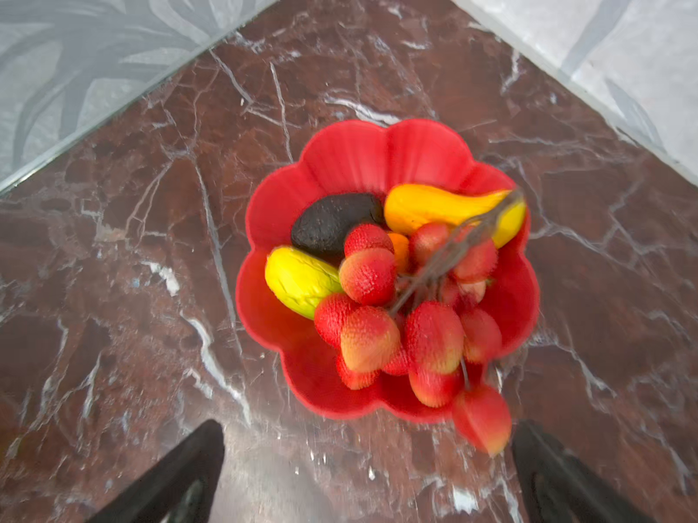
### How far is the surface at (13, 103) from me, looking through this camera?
39.6 cm

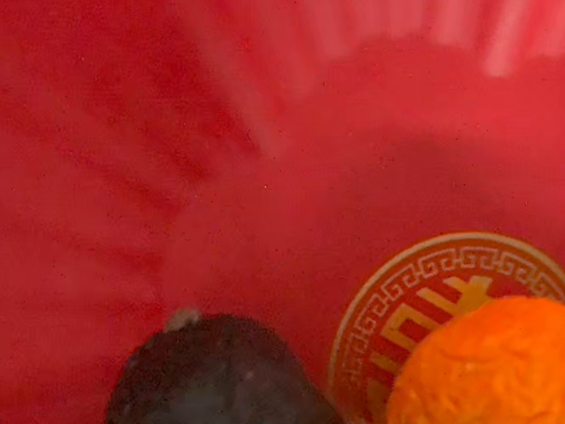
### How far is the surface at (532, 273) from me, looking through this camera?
12.3 cm

